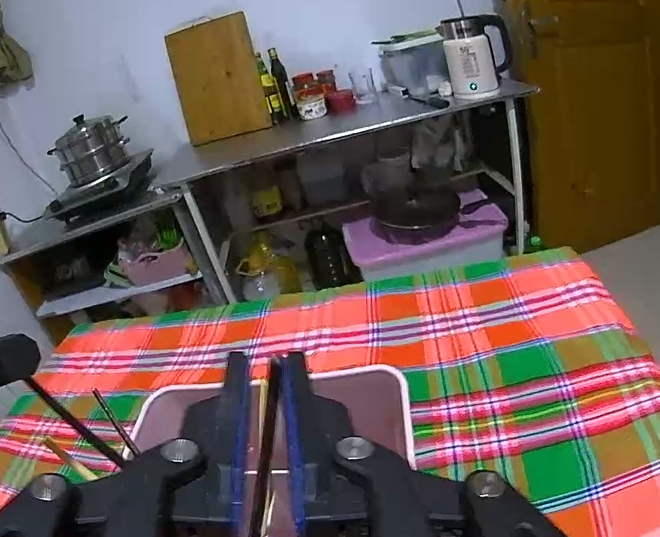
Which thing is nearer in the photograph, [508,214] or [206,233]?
[206,233]

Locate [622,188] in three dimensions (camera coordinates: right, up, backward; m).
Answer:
(1.221, 0.309, -1.446)

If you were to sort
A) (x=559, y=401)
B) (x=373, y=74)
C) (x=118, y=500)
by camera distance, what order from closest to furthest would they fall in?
(x=118, y=500) < (x=559, y=401) < (x=373, y=74)

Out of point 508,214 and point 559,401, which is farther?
point 508,214

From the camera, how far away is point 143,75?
139.1 cm

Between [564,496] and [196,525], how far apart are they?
0.940ft

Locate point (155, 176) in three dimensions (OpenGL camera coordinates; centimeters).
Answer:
(-58.2, 31.2, -133.3)

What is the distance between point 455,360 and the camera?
1.261 feet

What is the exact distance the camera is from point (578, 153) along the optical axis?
1339 millimetres

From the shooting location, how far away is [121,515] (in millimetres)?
57

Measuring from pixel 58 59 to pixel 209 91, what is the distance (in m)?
0.656

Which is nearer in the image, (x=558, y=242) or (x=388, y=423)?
(x=388, y=423)

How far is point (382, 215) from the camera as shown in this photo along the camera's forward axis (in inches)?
56.51

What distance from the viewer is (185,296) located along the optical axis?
5.117ft

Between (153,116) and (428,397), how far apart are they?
152.4 centimetres

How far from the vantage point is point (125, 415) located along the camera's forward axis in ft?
1.311

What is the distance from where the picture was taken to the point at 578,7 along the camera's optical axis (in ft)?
3.543

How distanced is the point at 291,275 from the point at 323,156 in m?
0.499

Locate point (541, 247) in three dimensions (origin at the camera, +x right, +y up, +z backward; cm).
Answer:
(73.7, 6.5, -135.5)

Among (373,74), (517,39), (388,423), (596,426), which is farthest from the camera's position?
(373,74)

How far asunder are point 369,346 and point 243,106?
4.061 feet

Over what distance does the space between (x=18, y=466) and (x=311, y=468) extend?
0.473 metres

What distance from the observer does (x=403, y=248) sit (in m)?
1.335
